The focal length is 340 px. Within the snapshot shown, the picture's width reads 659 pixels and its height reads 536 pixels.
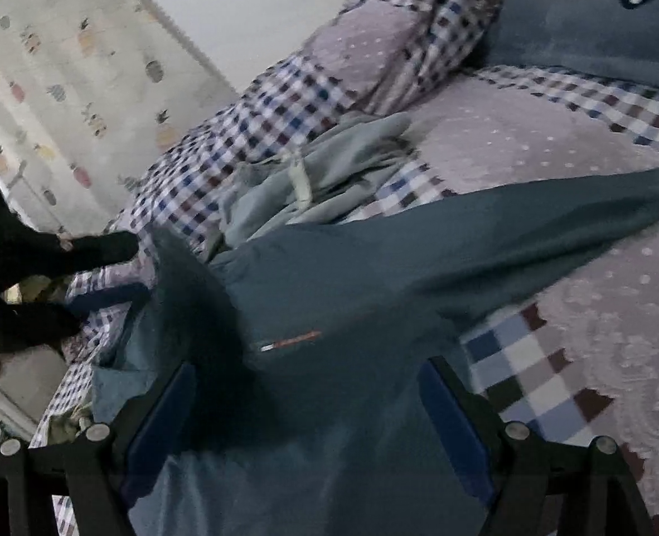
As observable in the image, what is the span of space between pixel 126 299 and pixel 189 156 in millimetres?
716

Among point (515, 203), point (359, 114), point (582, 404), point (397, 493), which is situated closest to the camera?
point (582, 404)

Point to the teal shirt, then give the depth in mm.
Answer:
[371,284], 337 mm

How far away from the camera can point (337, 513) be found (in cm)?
18.9

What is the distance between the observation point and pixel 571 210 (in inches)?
9.96

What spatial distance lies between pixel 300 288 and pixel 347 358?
0.119m

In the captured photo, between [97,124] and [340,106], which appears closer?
[340,106]

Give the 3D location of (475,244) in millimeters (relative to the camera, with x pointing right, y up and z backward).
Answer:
(137, 22, -301)

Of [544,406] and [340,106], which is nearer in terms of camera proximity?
[544,406]

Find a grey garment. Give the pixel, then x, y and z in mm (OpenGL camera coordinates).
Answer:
[332, 172], at (6, 150, -526)

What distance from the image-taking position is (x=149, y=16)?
0.885 meters

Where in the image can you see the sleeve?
(198, 289)

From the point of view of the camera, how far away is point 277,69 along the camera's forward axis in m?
0.774

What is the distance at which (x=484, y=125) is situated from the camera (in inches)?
18.13

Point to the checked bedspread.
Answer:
(650, 317)

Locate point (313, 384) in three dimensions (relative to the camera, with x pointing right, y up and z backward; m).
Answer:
(-0.014, -0.101, -0.285)

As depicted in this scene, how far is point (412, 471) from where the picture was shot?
189 millimetres

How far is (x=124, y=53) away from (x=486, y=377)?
146.6 centimetres

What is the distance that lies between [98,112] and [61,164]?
0.331 m

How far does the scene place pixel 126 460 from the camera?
0.188ft

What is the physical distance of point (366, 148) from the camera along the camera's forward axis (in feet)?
1.676
